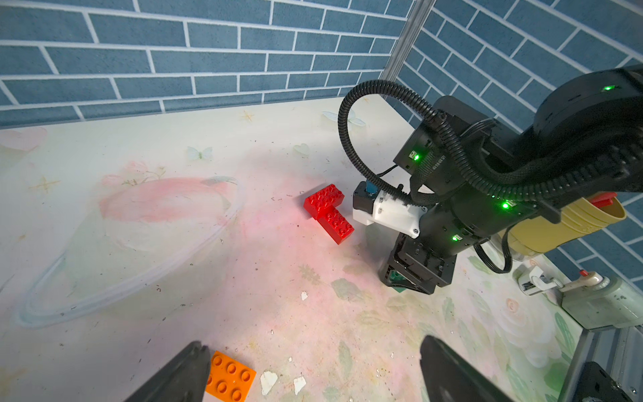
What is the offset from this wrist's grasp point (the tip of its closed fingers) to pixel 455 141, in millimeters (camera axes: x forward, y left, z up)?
(83, -111, 105)

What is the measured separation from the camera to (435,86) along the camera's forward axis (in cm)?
61.8

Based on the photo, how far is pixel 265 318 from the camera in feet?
0.915

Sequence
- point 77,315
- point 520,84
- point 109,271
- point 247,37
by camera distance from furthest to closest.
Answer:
1. point 520,84
2. point 247,37
3. point 109,271
4. point 77,315

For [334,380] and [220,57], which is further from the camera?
[220,57]

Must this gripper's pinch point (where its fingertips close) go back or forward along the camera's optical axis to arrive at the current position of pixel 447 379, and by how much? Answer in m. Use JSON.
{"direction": "back", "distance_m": 0.021}

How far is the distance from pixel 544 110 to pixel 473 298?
1.015ft

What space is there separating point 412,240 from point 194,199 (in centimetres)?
31.1

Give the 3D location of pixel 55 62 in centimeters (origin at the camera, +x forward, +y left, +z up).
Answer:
(31.8, 36.5, 20.3)

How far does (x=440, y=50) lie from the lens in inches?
22.89

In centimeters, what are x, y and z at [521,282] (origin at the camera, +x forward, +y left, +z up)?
(42.5, -39.1, -11.9)

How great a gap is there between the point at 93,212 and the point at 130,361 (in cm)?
18.6

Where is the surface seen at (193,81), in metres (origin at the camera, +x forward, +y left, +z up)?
(0.429, 0.230, 0.237)

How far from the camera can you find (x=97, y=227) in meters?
0.282

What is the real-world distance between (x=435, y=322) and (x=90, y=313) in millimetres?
433

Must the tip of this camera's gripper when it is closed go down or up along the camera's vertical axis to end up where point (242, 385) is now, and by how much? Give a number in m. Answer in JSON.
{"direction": "down", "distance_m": 0.107}

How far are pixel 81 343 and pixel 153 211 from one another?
6.00 inches

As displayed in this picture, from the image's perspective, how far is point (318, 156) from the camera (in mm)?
466

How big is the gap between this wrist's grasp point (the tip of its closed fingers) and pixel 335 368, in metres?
0.215

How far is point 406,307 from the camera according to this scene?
339mm

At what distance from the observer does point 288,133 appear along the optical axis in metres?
0.476

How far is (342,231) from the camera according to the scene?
1.164 feet

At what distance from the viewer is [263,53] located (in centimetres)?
45.9

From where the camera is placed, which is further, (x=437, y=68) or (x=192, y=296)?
(x=437, y=68)

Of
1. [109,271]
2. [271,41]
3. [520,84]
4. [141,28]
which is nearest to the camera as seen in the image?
[109,271]

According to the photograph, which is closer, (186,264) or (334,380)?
(334,380)

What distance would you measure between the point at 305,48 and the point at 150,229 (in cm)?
45.8
